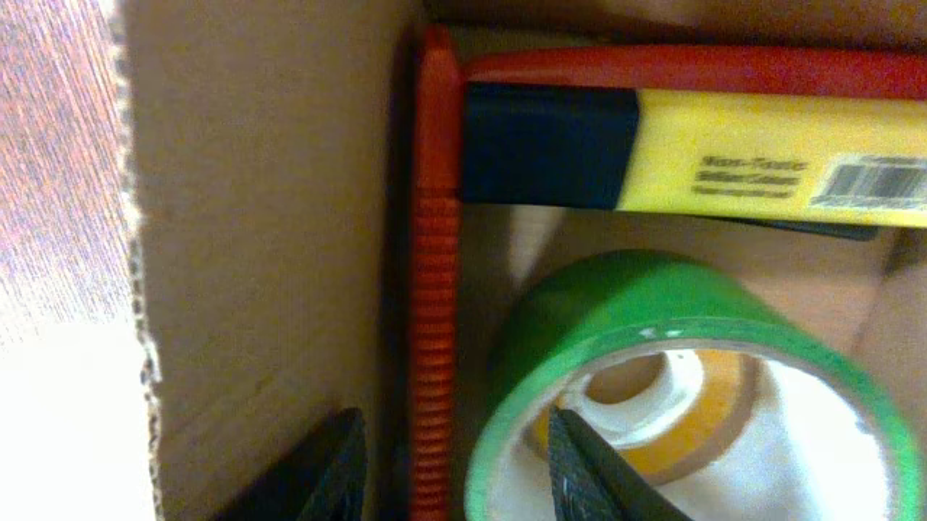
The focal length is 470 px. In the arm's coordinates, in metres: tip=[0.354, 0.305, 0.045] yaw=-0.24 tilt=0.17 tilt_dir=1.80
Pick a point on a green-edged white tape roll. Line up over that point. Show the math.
Green-edged white tape roll: at (819, 462)
Where the gripper would land: (473, 324)
Error right in the picture ≈ 0.089 m
Error up in the picture ≈ -0.020 m
Picture right, in the arm's axes = (cos(yaw), sin(yaw)) = (cos(-0.24), sin(-0.24)) = (0.971, -0.238)
Picture up, in the arm's axes = (-sin(yaw), cos(yaw)) = (0.238, 0.971)
Move = error right * picture right + error up * picture up = 0.089 * (0.971, -0.238) + (-0.020) * (0.238, 0.971) = (0.082, -0.041) m
Target = tip + move = (0.354, 0.305) + (0.082, -0.041) = (0.436, 0.264) m
Length of the move = sqrt(0.082^2 + (-0.041)^2) = 0.092 m
Lined up before the move (within 0.02 m)? 0.092 >= 0.02, so no
